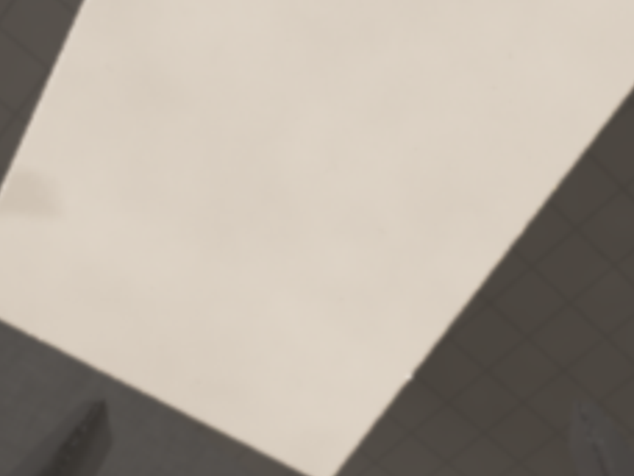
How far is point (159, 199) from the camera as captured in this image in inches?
8.50

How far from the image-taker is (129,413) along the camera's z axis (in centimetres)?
34.6

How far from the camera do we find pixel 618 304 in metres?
0.302

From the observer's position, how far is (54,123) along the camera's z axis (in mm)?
211

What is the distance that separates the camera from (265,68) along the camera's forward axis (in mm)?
199

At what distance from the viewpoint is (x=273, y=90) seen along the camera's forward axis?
0.201 metres
